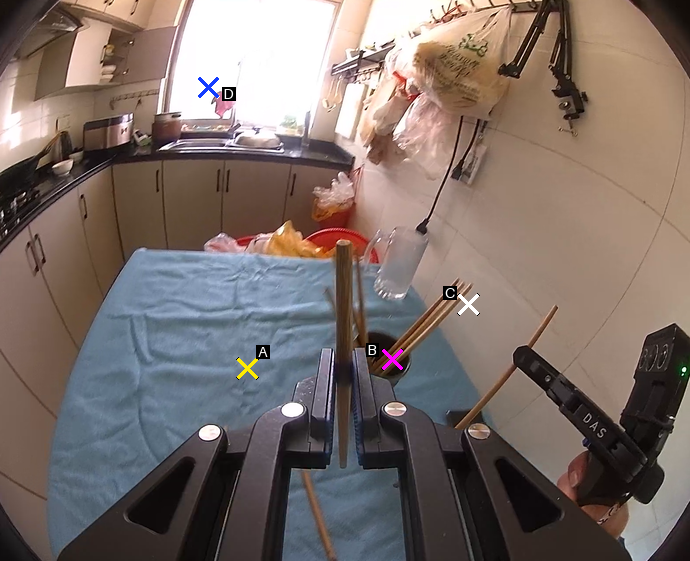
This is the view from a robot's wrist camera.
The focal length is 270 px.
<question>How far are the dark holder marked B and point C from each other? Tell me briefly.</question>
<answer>About 14.8 inches apart.</answer>
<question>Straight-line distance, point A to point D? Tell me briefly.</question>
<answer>About 78.5 inches.</answer>
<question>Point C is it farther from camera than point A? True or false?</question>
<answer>true</answer>
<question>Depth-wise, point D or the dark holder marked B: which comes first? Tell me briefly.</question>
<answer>the dark holder marked B</answer>
